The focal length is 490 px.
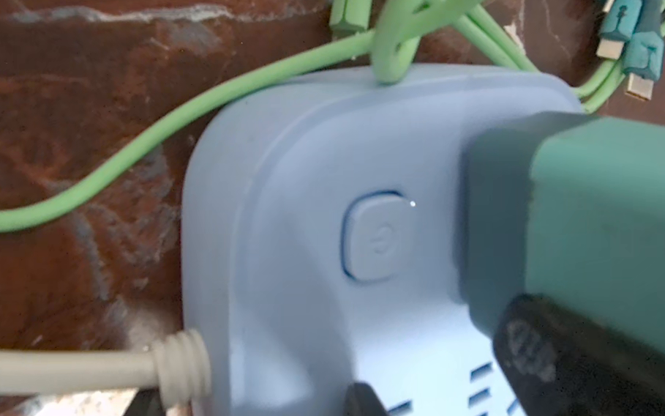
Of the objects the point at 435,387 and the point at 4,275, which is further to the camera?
the point at 435,387

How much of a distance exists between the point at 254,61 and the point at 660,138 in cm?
7.4

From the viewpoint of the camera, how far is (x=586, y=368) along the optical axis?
8.3 centimetres

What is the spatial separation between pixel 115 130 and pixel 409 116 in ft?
0.19

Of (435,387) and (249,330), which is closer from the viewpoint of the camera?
(249,330)

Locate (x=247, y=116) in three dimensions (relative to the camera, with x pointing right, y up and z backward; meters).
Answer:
(-0.017, 0.017, -0.092)

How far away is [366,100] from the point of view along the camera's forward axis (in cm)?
8.8

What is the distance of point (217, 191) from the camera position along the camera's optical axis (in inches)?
3.42

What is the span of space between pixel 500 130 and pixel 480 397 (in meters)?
0.06

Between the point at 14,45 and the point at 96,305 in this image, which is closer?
the point at 14,45

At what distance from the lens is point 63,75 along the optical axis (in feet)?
0.28

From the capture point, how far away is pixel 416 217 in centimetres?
9.9

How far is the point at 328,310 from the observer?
0.306 ft

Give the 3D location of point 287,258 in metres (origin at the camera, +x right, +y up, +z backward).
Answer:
(-0.008, -0.008, -0.086)

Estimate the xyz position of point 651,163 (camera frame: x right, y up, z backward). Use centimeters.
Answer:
(4.5, 0.7, -7.8)

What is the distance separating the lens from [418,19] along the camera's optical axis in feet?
0.27

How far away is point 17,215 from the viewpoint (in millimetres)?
84

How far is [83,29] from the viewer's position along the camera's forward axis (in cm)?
8.4

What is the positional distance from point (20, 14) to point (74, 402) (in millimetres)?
74

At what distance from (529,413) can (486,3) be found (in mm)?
102
